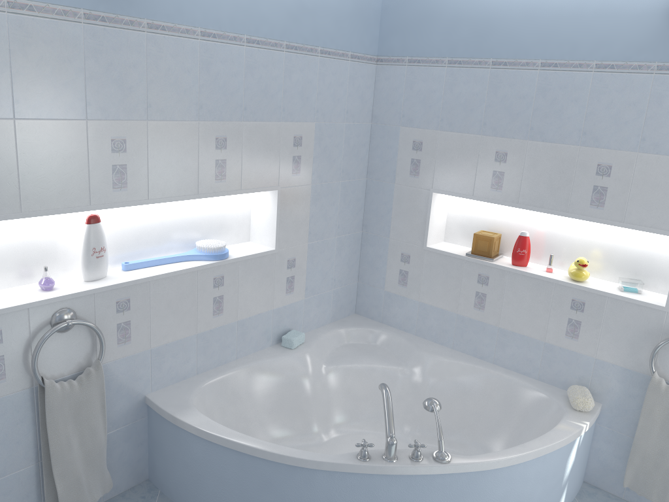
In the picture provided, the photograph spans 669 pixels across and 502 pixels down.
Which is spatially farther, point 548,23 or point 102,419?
point 548,23

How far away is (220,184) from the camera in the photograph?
2.69m

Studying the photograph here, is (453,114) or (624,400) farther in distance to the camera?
(453,114)

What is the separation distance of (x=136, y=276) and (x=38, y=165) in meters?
0.63

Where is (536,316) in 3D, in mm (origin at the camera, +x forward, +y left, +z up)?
(2995, -1042, -336)

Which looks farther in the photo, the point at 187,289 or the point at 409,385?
the point at 409,385

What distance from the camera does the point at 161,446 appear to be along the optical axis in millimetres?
2610

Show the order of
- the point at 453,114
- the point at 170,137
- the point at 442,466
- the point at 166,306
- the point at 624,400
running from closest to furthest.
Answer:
1. the point at 442,466
2. the point at 170,137
3. the point at 166,306
4. the point at 624,400
5. the point at 453,114

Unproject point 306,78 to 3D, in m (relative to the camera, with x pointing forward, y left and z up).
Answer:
(2.96, 0.15, 0.88)

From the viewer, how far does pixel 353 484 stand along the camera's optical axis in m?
2.28

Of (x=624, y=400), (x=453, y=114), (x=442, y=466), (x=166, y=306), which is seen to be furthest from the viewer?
(x=453, y=114)

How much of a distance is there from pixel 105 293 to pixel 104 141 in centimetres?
61

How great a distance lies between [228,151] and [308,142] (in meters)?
0.54

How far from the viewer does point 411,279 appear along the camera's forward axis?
3.46 meters

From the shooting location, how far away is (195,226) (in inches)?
113

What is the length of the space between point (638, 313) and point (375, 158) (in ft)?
5.41

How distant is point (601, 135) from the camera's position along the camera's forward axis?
266cm

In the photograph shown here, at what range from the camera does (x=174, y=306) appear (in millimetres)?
2639

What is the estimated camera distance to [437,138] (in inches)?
126

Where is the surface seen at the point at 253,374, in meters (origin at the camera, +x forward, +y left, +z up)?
(3.00, 0.42, -0.64)

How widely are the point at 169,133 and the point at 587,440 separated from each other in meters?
2.38

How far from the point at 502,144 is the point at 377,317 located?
4.39ft

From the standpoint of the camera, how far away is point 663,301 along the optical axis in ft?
8.78
